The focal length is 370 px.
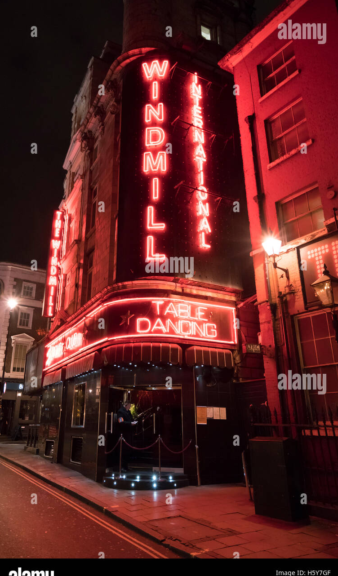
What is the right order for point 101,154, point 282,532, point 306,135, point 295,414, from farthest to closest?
1. point 101,154
2. point 306,135
3. point 295,414
4. point 282,532

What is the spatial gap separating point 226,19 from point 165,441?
24.1m

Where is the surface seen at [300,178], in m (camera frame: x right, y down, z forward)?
(4.17, -3.47, 11.78)

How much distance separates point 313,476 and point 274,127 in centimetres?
1140

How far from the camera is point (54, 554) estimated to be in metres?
5.84

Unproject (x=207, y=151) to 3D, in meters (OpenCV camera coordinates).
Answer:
(1.72, -6.11, 16.62)

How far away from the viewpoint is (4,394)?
3709cm

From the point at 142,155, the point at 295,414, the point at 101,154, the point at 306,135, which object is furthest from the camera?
the point at 101,154

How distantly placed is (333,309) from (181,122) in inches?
456

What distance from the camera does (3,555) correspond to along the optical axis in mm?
5682

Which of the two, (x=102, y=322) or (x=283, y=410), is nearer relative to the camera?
(x=283, y=410)

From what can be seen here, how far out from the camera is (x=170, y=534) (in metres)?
6.88

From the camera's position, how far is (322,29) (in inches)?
475

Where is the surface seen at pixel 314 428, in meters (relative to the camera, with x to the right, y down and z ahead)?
(3.44, 3.31, 8.78)

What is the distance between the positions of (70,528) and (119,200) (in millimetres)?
11442

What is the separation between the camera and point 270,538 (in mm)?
6643

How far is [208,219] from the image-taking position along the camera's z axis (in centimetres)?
1555

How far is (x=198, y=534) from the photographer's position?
6.86m

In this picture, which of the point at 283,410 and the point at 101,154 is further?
the point at 101,154

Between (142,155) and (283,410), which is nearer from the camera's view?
(283,410)

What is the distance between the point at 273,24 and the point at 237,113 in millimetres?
4999

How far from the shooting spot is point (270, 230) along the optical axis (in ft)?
40.9

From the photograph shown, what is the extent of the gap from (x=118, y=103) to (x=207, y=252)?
8.82 metres
